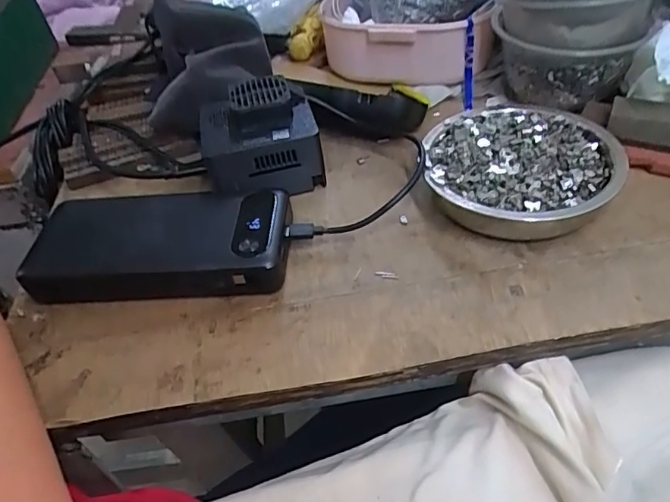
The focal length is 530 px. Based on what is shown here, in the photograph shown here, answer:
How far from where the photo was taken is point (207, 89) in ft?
1.319

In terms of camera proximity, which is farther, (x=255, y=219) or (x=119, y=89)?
(x=119, y=89)

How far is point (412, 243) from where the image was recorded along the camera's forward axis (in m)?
0.327

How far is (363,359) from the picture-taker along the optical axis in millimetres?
271

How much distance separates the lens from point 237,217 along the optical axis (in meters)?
0.319

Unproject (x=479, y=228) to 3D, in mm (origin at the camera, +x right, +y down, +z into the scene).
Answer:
(86, -13, 314)

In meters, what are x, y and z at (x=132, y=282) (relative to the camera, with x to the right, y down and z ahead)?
(-0.117, 0.018, 0.308)

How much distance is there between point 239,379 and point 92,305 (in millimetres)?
112

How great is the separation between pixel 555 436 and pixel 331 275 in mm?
147

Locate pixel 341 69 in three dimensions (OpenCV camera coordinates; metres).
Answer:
(0.006, -0.161, 0.471)

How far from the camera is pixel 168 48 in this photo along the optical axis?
473 millimetres

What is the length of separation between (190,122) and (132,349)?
18.9 centimetres

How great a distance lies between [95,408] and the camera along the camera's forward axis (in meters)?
0.268

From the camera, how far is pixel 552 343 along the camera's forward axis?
0.270 meters

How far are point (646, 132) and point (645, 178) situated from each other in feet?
0.098

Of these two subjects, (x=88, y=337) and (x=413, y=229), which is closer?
(x=88, y=337)

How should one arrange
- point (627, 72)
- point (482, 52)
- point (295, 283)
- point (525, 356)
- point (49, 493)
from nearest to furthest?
point (49, 493) → point (525, 356) → point (295, 283) → point (627, 72) → point (482, 52)

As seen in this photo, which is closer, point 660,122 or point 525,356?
point 525,356

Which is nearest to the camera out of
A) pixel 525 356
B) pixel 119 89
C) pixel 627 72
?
pixel 525 356

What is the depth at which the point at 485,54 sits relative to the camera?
1.422ft

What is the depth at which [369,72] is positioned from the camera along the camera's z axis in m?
0.456

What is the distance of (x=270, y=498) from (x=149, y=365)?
9.4 centimetres

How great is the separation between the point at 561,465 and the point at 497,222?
0.133 m
